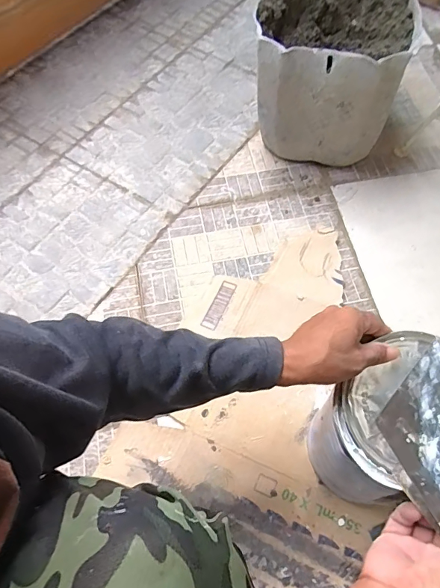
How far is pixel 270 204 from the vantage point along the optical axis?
88.8cm

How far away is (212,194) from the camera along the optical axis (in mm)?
909

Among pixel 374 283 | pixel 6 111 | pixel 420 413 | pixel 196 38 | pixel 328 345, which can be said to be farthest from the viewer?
pixel 196 38

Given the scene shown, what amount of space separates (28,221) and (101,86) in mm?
440

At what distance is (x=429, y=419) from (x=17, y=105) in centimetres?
113.9

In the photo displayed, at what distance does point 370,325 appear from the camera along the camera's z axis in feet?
1.437

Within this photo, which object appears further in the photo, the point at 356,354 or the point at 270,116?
the point at 270,116

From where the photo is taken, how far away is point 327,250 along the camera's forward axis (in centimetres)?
81.1

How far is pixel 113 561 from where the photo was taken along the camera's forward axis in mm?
188

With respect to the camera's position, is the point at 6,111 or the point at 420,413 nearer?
the point at 420,413

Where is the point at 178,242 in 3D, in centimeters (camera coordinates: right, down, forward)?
(-7.8, -9.8, 84.6)

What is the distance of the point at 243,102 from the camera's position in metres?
1.065

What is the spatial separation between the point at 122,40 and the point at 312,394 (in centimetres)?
109.3

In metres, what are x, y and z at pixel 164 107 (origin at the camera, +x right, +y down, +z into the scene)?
(-0.127, -0.437, 1.071)

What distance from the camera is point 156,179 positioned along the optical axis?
939mm

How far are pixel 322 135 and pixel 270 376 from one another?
618 millimetres

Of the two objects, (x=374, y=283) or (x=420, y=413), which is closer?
(x=420, y=413)

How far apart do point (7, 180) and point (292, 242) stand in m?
0.614

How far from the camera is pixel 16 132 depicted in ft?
3.461

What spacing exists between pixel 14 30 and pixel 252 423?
42.51 inches

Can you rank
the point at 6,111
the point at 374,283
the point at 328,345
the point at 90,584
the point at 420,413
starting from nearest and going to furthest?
the point at 90,584, the point at 420,413, the point at 328,345, the point at 374,283, the point at 6,111

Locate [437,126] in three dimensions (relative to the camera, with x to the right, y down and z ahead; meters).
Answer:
(0.502, -0.384, 0.995)

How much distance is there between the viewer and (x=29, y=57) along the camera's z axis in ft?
3.803
